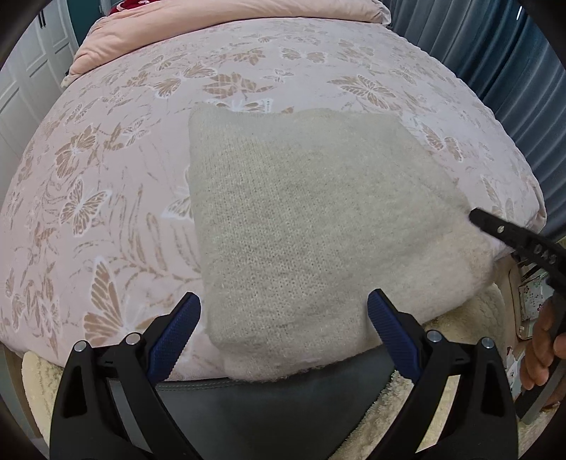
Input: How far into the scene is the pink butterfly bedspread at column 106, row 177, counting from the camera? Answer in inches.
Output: 9
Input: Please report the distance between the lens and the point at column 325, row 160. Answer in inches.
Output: 6
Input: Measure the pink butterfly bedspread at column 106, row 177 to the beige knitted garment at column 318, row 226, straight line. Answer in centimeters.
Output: 30
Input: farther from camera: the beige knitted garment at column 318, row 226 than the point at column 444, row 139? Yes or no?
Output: No
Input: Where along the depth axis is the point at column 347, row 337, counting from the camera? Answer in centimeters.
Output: 12
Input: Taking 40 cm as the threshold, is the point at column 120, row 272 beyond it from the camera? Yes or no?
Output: No
